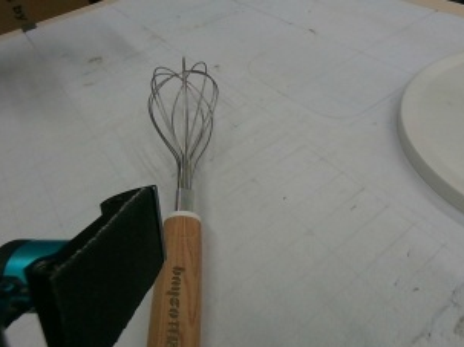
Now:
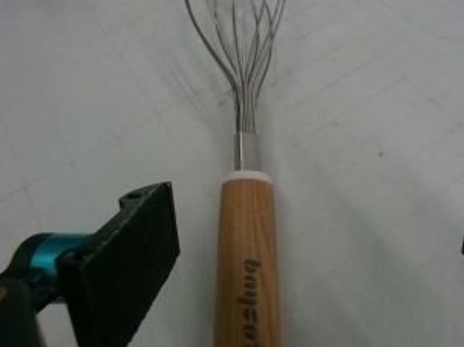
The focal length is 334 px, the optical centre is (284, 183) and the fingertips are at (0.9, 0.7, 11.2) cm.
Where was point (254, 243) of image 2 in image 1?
[181, 256]
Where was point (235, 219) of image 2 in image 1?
[169, 241]
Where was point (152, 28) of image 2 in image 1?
[127, 129]
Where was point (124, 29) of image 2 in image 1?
[108, 133]
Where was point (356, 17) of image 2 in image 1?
[273, 110]
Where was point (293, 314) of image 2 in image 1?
[214, 311]
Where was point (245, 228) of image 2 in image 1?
[175, 247]
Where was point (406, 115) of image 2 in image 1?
[304, 170]
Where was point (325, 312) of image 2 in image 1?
[238, 308]
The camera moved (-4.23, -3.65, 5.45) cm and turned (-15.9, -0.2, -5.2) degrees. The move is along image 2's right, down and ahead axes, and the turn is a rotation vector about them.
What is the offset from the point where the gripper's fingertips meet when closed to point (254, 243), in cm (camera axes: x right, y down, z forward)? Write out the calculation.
Match in image 1: (181, 256)
Lens distortion: small
Without the rotation = (181, 256) rotated by (15.9, 0.2, 5.2) degrees = (182, 153)
Parallax in y = 153 − 243 = -90 px
Pixels from centre = 153 − 183 = -30 px
Depth = (focal length × move down − pixels from centre × move ahead) ÷ parallax = (334 × (-3.65) − (-30) × 5.45) ÷ (-90) = (-1219.1 − (-163.5)) ÷ (-90) = -1055.6 ÷ (-90) = 11.7 cm
Right of the camera = (x − centre x) × depth ÷ focal length = (254 − 284) × 11.7 ÷ 334 = -1.1 cm
Down from the camera = (y − centre y) × depth ÷ focal length = (243 − 183) × 11.7 ÷ 334 = 2.1 cm
Offset = (right, down, depth) − fingertips = (-1.1, 2.1, 11.7) − (0.9, 0.7, 11.2) = (-2.0, 1.4, 0.5) cm
Between the fingers? maybe
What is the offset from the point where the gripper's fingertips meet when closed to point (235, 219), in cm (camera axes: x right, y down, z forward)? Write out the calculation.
Match in image 1: (169, 241)
Lens distortion: small
Without the rotation = (169, 241) rotated by (15.9, 0.2, 5.2) degrees = (170, 137)
Parallax in y = 137 − 219 = -82 px
Pixels from centre = 137 − 183 = -46 px
Depth = (focal length × move down − pixels from centre × move ahead) ÷ parallax = (334 × (-3.65) − (-46) × 5.45) ÷ (-82) = (-1219.1 − (-250.7)) ÷ (-82) = -968.4 ÷ (-82) = 11.8 cm
Right of the camera = (x − centre x) × depth ÷ focal length = (235 − 284) × 11.8 ÷ 334 = -1.7 cm
Down from the camera = (y − centre y) × depth ÷ focal length = (219 − 183) × 11.8 ÷ 334 = 1.3 cm
Offset = (right, down, depth) − fingertips = (-1.7, 1.3, 11.8) − (0.9, 0.7, 11.2) = (-2.6, 0.6, 0.6) cm
Between the fingers? maybe
